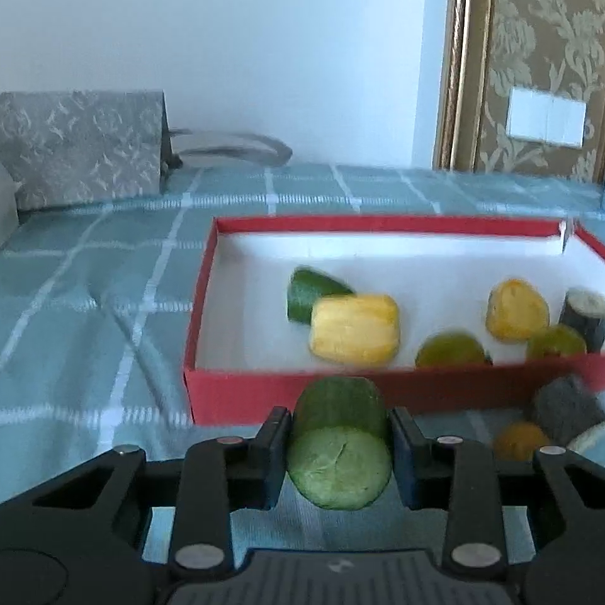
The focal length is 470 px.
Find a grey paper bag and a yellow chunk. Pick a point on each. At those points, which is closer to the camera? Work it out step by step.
Grey paper bag: pixel (72, 146), depth ~ 43.5 cm
Yellow chunk: pixel (356, 330), depth ~ 24.4 cm
Compare the depths: 24.4 < 43.5
Closer: yellow chunk
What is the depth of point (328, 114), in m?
0.779
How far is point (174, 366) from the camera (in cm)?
24.6
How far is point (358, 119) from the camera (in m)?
0.793
